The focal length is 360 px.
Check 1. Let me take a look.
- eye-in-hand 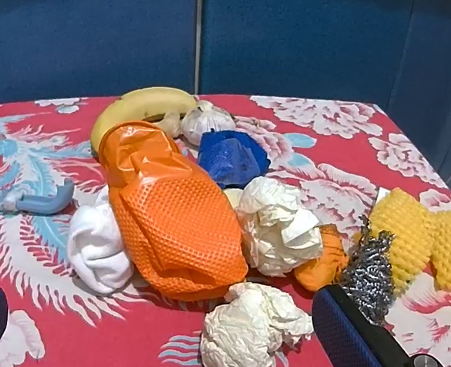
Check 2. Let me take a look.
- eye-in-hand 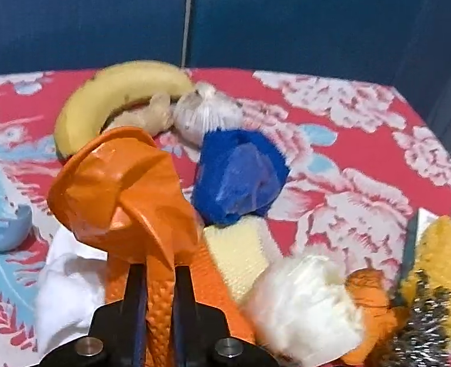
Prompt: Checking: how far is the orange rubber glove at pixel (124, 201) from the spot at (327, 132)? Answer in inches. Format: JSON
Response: {"value_in": 10.2}

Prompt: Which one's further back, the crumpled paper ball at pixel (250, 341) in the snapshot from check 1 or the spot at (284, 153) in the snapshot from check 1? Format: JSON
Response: {"value": "spot at (284, 153) in the snapshot from check 1"}

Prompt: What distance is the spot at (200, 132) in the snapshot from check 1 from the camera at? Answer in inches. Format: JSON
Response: {"value_in": 14.0}

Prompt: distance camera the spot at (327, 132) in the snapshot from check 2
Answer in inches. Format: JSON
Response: {"value_in": 13.3}

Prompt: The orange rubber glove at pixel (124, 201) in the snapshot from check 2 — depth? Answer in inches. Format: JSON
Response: {"value_in": 4.8}

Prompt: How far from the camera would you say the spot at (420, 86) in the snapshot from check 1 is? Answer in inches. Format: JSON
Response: {"value_in": 30.7}

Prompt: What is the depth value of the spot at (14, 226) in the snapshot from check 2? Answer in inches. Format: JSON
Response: {"value_in": 7.2}

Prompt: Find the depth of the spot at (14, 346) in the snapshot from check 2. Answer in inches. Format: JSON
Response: {"value_in": 6.0}

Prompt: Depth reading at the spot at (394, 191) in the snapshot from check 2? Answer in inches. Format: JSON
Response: {"value_in": 11.6}

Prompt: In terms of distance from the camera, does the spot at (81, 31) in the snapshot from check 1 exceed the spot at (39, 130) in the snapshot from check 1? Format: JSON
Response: {"value": true}

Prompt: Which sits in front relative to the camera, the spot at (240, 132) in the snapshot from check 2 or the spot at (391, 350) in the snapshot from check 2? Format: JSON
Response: {"value": "spot at (391, 350) in the snapshot from check 2"}

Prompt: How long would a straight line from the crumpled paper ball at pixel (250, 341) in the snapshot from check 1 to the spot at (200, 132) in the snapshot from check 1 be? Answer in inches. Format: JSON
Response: {"value_in": 9.0}

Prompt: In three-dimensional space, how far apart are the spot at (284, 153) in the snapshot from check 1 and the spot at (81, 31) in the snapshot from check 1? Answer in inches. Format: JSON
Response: {"value_in": 13.1}

